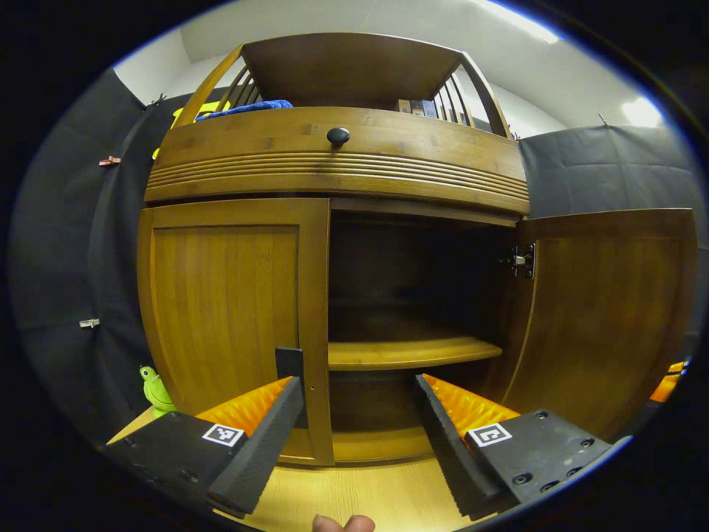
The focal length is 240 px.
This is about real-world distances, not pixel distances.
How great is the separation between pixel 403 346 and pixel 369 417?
1.028ft

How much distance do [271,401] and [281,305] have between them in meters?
0.162

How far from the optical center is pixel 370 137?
25.5cm

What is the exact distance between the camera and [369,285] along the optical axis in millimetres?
596

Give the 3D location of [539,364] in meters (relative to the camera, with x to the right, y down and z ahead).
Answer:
(0.220, 0.132, 0.193)

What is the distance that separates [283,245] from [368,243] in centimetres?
36.2

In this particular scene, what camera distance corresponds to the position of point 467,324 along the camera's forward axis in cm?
38.5

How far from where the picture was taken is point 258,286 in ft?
0.843

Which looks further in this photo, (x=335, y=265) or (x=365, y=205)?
(x=335, y=265)

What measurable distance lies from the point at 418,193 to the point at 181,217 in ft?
0.969

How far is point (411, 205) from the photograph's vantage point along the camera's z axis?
26.5 cm

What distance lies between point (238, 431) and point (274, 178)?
0.269 meters

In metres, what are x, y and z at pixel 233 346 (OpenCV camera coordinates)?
(-0.153, 0.114, 0.256)

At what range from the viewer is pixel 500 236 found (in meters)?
0.299

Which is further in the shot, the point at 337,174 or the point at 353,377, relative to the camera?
the point at 353,377

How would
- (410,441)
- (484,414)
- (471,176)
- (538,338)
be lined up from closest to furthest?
1. (484,414)
2. (538,338)
3. (471,176)
4. (410,441)

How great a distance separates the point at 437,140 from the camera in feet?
0.844

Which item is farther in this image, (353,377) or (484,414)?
(353,377)

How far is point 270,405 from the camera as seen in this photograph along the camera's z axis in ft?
0.338

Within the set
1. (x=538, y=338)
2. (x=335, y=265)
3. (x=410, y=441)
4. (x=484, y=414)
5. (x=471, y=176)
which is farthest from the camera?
(x=335, y=265)

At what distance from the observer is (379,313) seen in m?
0.512

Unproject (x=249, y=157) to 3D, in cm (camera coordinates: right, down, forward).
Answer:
(-13.0, -15.3, 24.6)

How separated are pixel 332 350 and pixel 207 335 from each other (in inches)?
6.74
